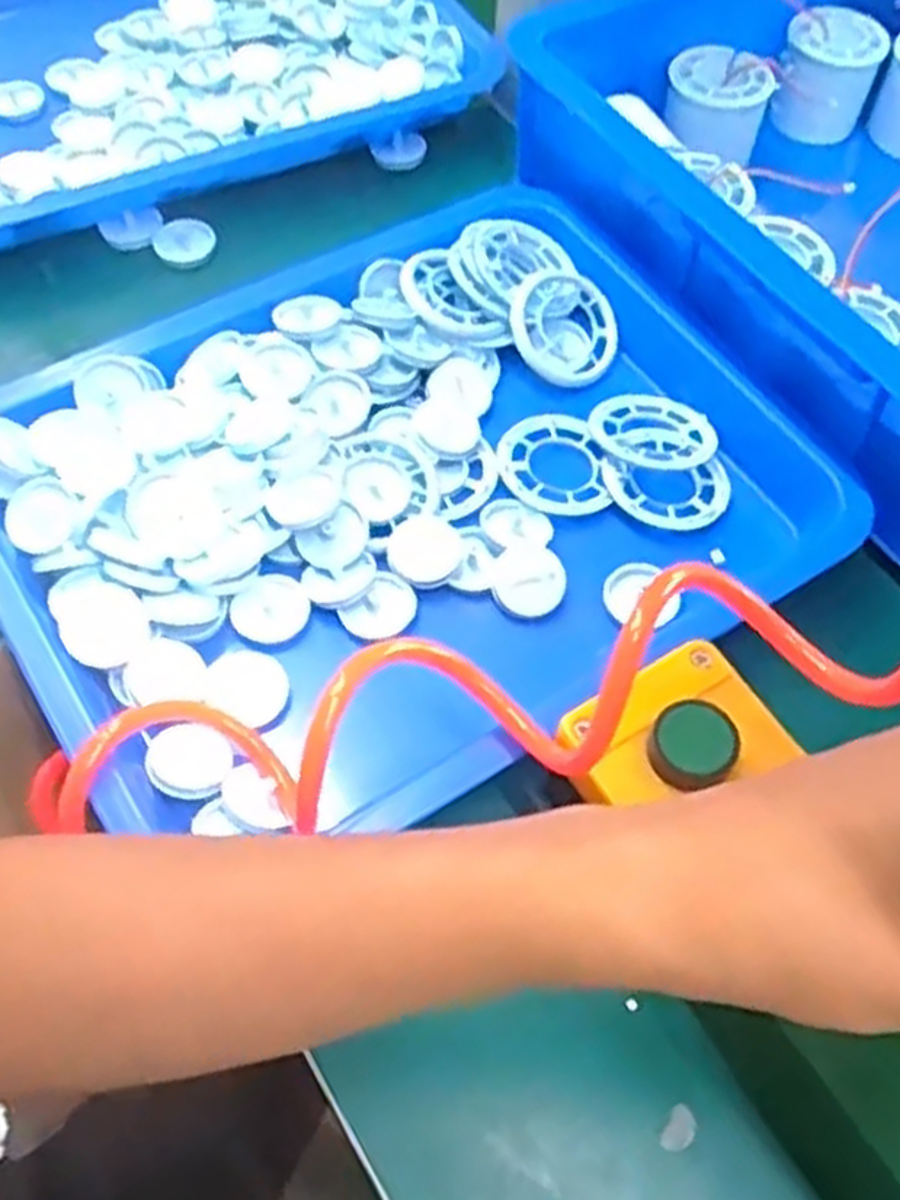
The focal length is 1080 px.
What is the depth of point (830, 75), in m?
0.595
